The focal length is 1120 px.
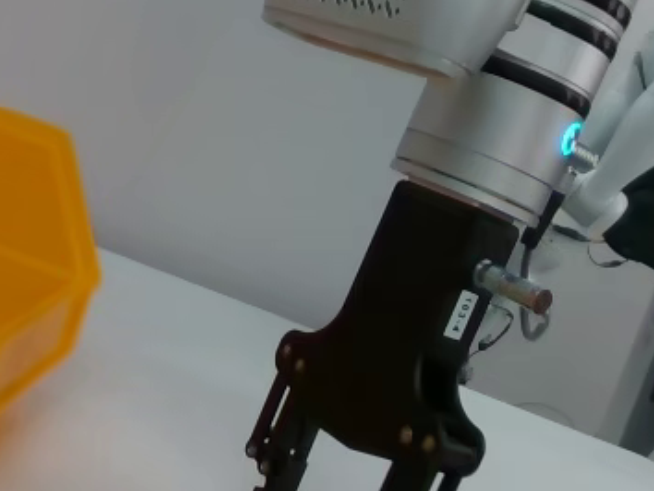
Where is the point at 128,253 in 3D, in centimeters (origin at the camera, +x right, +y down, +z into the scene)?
(-14.9, 0.7, 84.1)

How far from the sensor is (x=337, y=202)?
2.684ft

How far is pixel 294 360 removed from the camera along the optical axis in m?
0.445

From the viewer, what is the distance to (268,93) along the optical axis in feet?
2.653

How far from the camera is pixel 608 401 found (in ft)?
7.653

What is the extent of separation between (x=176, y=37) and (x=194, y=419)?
0.349m

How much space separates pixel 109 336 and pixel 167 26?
0.277 m

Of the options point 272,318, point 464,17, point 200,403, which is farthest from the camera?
point 272,318

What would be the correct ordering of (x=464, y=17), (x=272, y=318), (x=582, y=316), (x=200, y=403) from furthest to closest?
(x=582, y=316)
(x=272, y=318)
(x=200, y=403)
(x=464, y=17)

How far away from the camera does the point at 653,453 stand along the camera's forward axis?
204.8cm

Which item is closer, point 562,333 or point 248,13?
point 248,13

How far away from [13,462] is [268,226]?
1.305 ft

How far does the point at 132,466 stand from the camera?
0.484 meters

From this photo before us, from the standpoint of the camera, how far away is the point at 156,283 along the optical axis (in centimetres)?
76.1

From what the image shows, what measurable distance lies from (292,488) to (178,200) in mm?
408

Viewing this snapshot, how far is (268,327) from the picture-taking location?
29.71 inches

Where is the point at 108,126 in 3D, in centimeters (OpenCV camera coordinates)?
(-16.2, -8.8, 82.4)

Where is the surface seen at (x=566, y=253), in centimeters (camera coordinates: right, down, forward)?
(40.0, 1.2, 195.4)

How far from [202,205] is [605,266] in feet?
5.184

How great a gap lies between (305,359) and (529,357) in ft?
6.429

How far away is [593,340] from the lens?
2.316 m

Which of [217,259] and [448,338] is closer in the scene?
[448,338]

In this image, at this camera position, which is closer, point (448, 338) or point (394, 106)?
point (448, 338)
